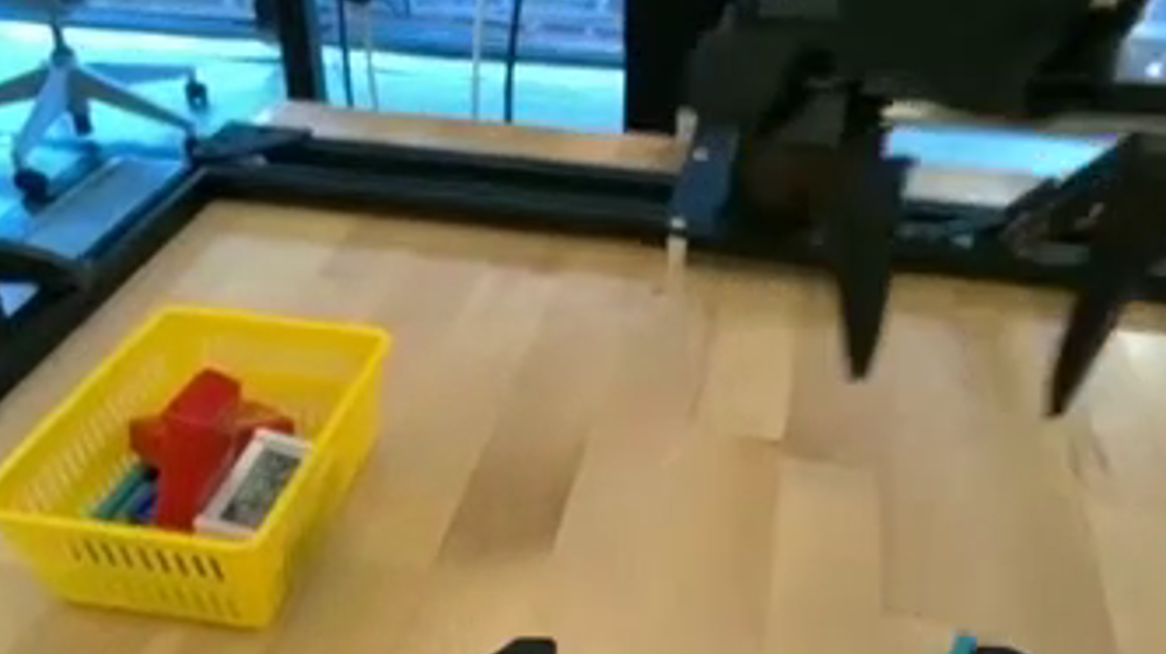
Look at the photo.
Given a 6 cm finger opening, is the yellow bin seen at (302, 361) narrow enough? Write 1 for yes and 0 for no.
0

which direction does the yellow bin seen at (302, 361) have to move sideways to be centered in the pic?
Right

